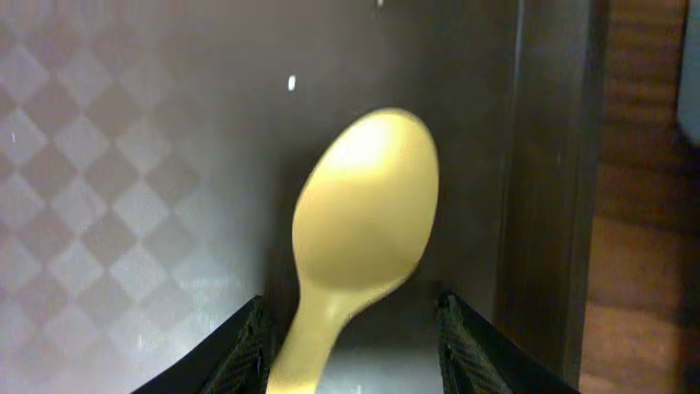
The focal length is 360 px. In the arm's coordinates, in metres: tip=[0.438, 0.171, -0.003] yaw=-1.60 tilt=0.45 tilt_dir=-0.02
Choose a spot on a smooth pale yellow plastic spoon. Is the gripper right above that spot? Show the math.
Smooth pale yellow plastic spoon: pixel (363, 208)
Going straight down, the gripper lands at: (345, 325)
Offset right in the image: about 0.005 m
Offset up in the image: about 0.031 m
Image right, in the arm's axes = (cos(yaw), sin(yaw)) = (cos(-1.60), sin(-1.60)) = (-0.029, -1.000)
Image up, in the arm's axes = (-sin(yaw), cos(yaw)) = (1.000, -0.029)
Move = offset right * image right + offset up * image up = 0.005 * (-0.029, -1.000) + 0.031 * (1.000, -0.029) = (0.031, -0.006) m
Goal = tip + move = (0.438, 0.171) + (0.031, -0.006) = (0.469, 0.165) m
Distance to move = sqrt(0.031^2 + (-0.006)^2) = 0.032 m
Lined up (within 0.02 m)? 0.032 >= 0.02, so no
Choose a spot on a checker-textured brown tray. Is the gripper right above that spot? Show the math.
Checker-textured brown tray: pixel (109, 164)
Going straight down, the gripper lands at: (345, 325)
Offset right in the image: about -0.066 m
Offset up in the image: about 0.043 m
Image right, in the arm's axes = (cos(yaw), sin(yaw)) = (cos(-1.60), sin(-1.60)) = (-0.029, -1.000)
Image up, in the arm's axes = (-sin(yaw), cos(yaw)) = (1.000, -0.029)
Move = offset right * image right + offset up * image up = -0.066 * (-0.029, -1.000) + 0.043 * (1.000, -0.029) = (0.045, 0.065) m
Goal = tip + move = (0.438, 0.171) + (0.045, 0.065) = (0.483, 0.236) m
Distance to move = sqrt(0.045^2 + 0.065^2) = 0.079 m
Lined up (within 0.02 m)? 0.079 >= 0.02, so no
